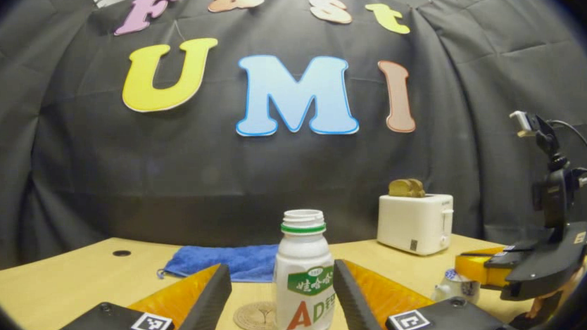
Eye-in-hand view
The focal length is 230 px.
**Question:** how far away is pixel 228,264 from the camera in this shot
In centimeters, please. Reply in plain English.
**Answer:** Looking through the camera, pixel 228,264 is about 44.2 cm away.

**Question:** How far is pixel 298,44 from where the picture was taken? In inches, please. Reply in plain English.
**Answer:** The depth of pixel 298,44 is 27.8 in.

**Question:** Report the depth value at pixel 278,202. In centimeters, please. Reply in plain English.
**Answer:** Measured from the camera, pixel 278,202 is 65.0 cm away.

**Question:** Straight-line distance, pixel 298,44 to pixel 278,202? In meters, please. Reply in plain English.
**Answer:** The straight-line distance between pixel 298,44 and pixel 278,202 is 0.625 m.

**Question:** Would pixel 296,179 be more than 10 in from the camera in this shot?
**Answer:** Yes

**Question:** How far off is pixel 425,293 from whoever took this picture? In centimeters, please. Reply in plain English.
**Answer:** Pixel 425,293 lies at roughly 28.6 cm from the camera.

